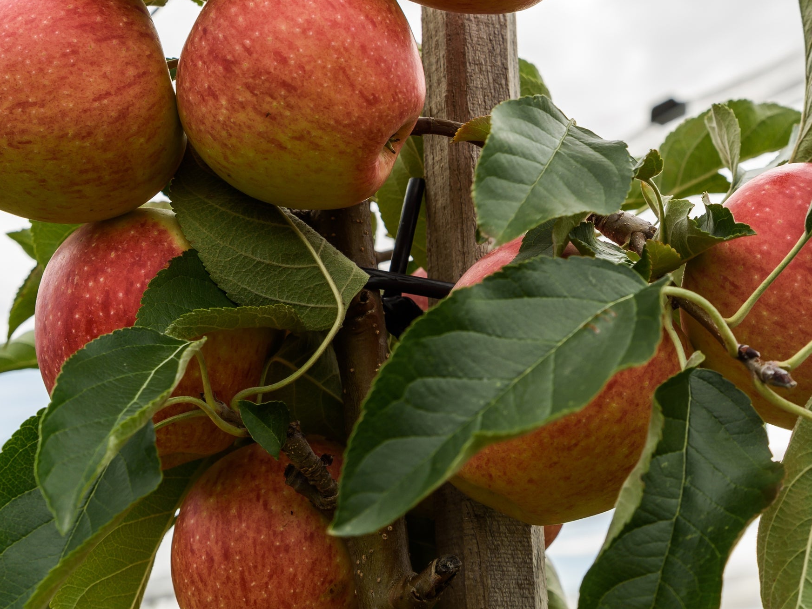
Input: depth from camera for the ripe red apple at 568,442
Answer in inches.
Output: 16.4 in
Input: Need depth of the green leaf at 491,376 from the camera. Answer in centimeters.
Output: 33.2 cm
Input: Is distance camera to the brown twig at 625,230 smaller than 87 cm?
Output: Yes
